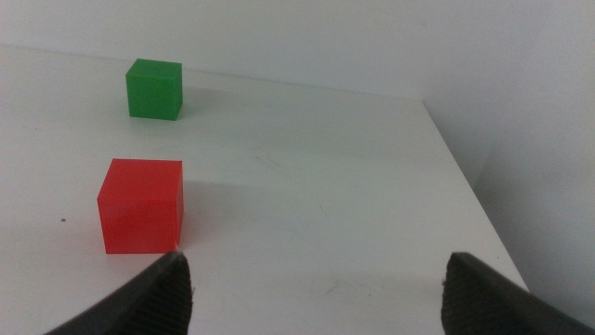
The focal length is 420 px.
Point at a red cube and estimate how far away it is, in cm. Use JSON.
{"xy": [141, 205], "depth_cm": 29.0}
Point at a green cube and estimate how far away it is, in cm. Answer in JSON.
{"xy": [154, 88], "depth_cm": 46.9}
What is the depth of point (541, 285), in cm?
53.9
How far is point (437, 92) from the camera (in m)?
0.65
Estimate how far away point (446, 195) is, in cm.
44.7
